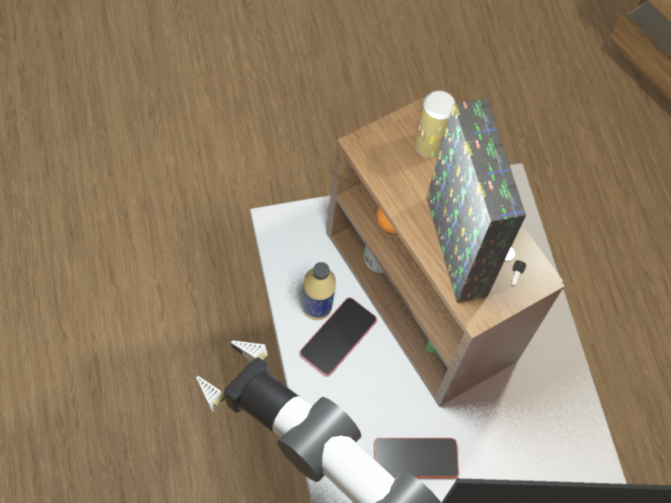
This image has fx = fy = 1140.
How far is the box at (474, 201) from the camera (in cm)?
177.8
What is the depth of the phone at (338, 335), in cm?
226.5
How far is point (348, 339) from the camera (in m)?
2.18
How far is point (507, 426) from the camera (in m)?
2.14
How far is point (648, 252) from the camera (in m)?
3.13
